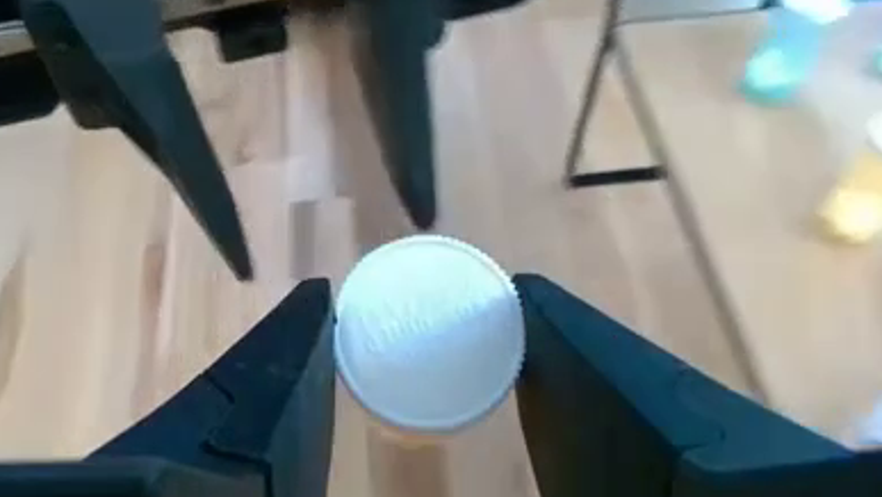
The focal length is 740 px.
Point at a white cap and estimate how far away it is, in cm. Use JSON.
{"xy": [427, 306], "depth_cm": 9.8}
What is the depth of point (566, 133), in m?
0.561
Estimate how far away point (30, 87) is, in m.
0.190
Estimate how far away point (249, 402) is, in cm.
6.9
